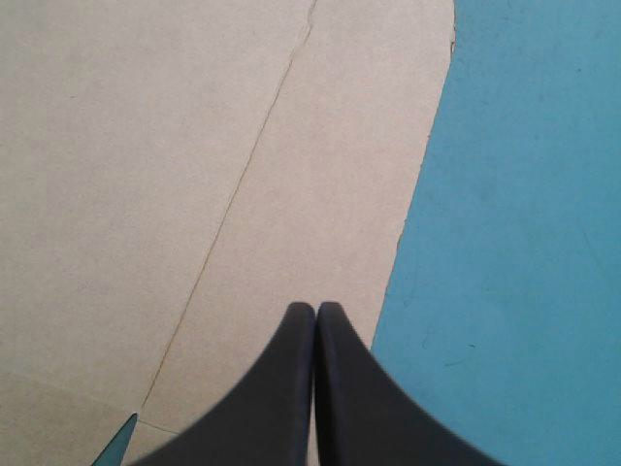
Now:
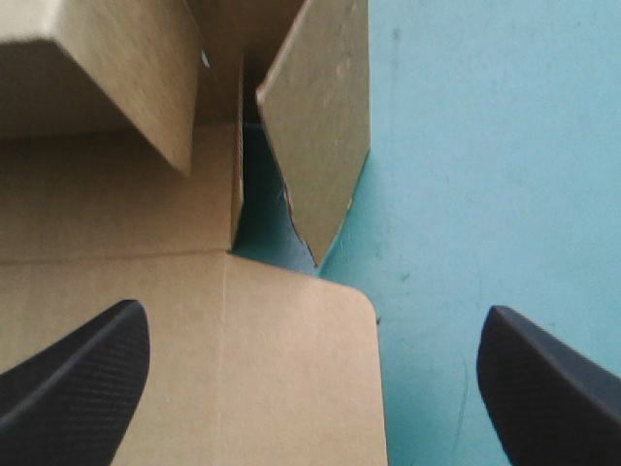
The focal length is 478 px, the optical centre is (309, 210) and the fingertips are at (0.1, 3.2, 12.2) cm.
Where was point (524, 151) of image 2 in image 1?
[496, 169]
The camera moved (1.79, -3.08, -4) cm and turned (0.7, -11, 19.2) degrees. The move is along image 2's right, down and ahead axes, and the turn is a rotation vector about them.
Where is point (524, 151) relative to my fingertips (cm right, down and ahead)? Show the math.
In image 1: (496, 169)
Lens distortion: small
Corrected for the turn = (496, 169) rotated by (-0.7, 11, -19.2) degrees = (583, 90)
Disparity in y = 90 - 151 = -61 px
Pixels from centre = 90 - 210 = -120 px
Depth = (focal length * move down - pixels from centre * move ahead) / disparity = (478 * (-3.08) - (-120) * (-4)) / (-61) = (-1472.24 - 480) / (-61) = -1952.24 / (-61) = 32.0 cm
Right of the camera = (x - centre x) * depth / focal length = (524 - 309) * 32.0 / 478 = 14.4 cm
Down from the camera = (y - centre y) * depth / focal length = (151 - 210) * 32.0 / 478 = -3.9 cm
From the fingertips = (right, down, depth) - fingertips = (14.4, -3.9, 32.0) - (0.1, 3.2, 12.2) = (14.3, -7.1, 19.8) cm
If I closed now, would that point be between the fingertips? no
